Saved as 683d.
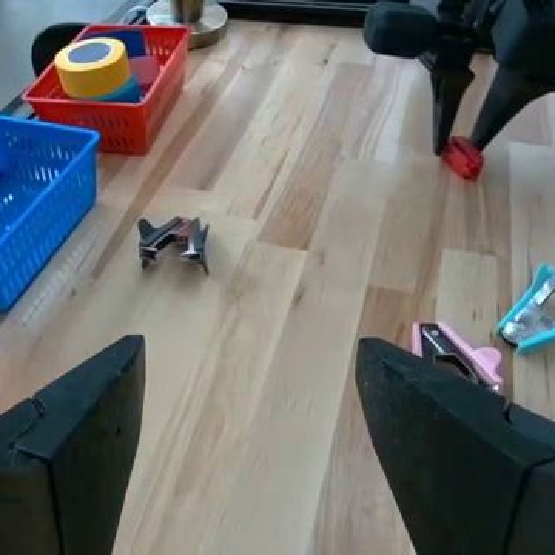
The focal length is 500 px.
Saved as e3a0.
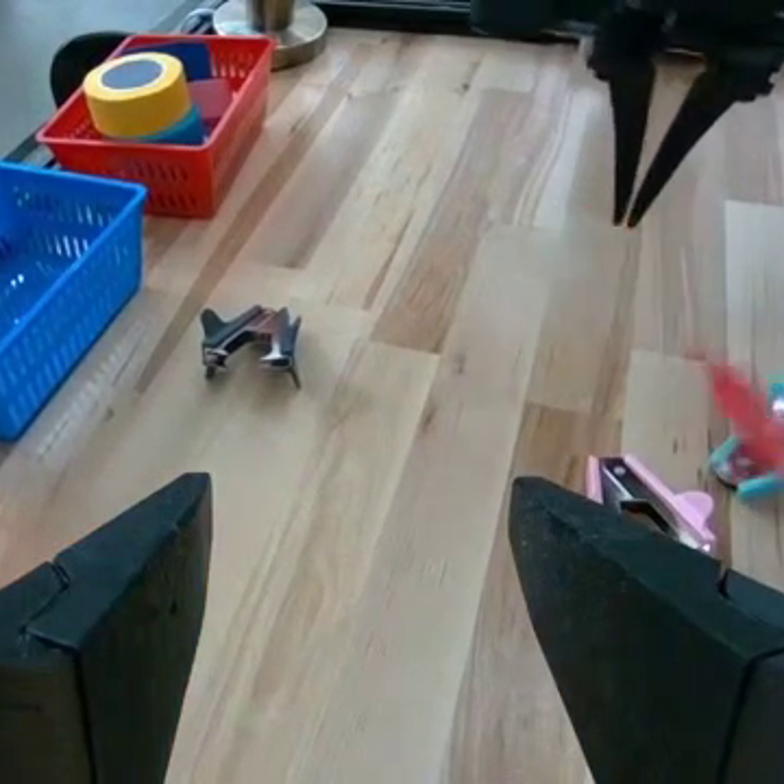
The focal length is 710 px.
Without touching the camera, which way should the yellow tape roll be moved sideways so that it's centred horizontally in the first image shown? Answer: right
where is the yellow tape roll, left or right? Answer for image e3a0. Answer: left
